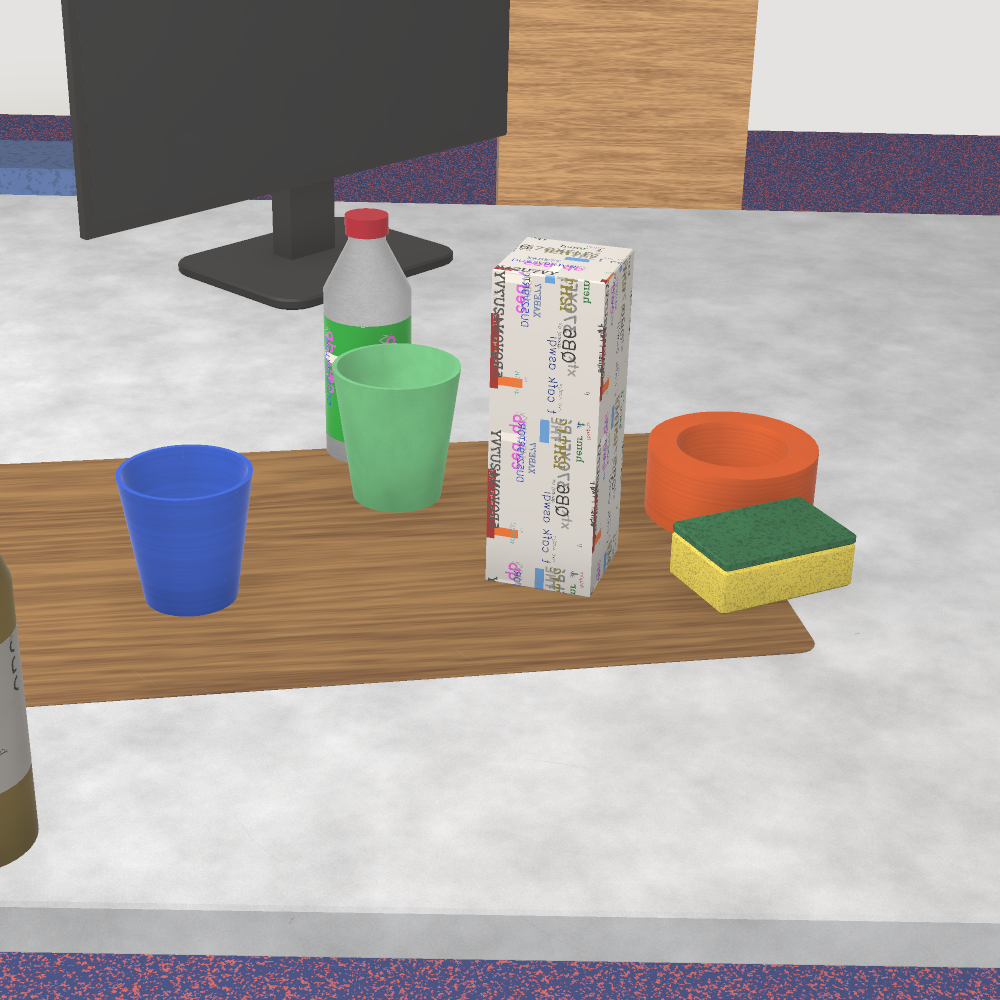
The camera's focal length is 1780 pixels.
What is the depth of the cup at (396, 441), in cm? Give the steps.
True size ≈ 11.7 cm
Edges: (396, 343), (396, 511)
Size in the image = 511 - 343 = 168 px
Distance = focal length * true size / size in the image = 1780 * 11.7 / 168 = 124.0 cm
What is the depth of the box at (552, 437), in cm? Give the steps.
True size ≈ 21.2 cm
Edges: (544, 589), (564, 241)
Size in the image = sqrt((564 - 544)^2 + (589 - 241)^2) = 349 px
Distance = focal length * true size / size in the image = 1780 * 21.2 / 349 = 108.1 cm
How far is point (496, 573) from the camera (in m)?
1.102
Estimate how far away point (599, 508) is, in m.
1.077
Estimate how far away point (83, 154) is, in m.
1.427
